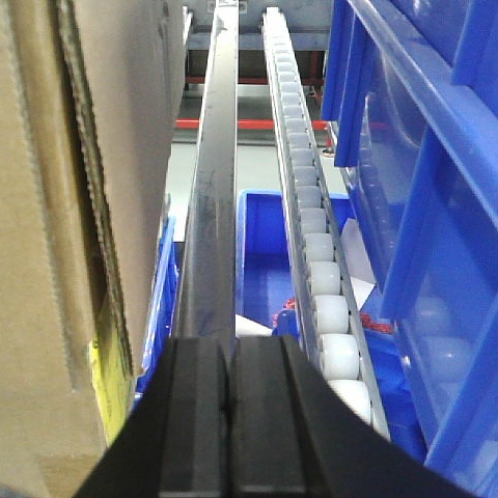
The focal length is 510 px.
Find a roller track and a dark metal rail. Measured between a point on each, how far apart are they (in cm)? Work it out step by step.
Roller track: at (310, 250), depth ≈ 42.8 cm
Dark metal rail: at (213, 208), depth ≈ 41.3 cm
Gap in the image plane ≈ 8.9 cm
Depth gap = 42.8 - 41.3 = 1.5 cm
Straight-line distance = √(gap in the image plane² + depth gap²) = √(8.9² + 1.5²) = 9.0 cm
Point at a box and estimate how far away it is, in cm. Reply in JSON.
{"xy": [5, 198], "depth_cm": 13.7}
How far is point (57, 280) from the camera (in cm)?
15.1
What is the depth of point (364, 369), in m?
0.337
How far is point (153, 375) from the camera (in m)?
0.093
